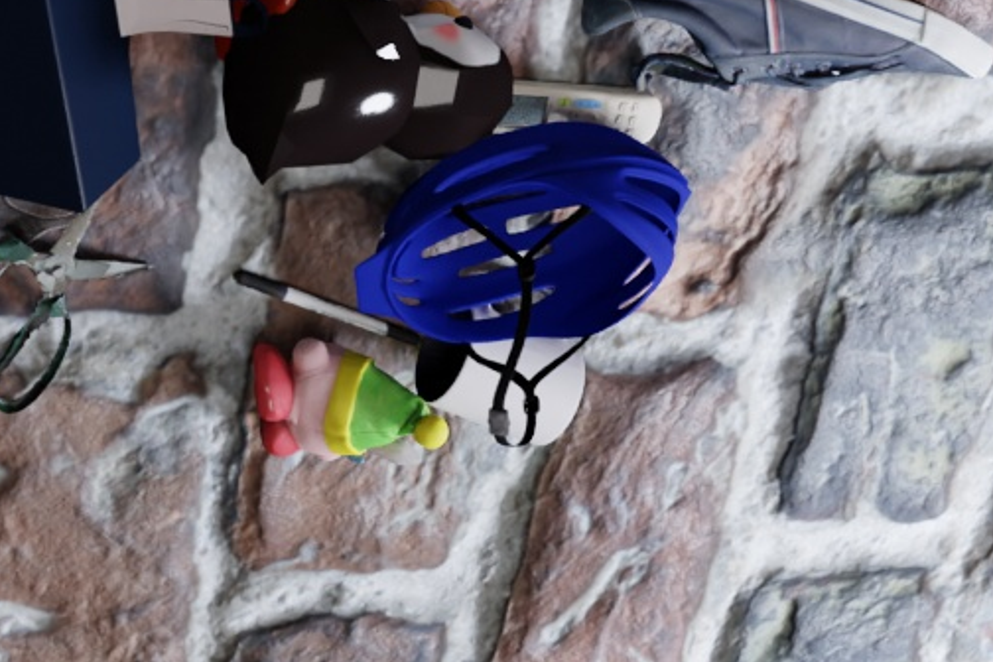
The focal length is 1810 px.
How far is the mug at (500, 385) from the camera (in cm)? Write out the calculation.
Opposite edges: (414, 389), (585, 389)
Actual span ≈ 12.4 cm
Span in pixels = 585 - 414 = 171 px
Depth = focal length · actual span / span in pixels = 1810 · 12.4 / 171 = 131.3 cm
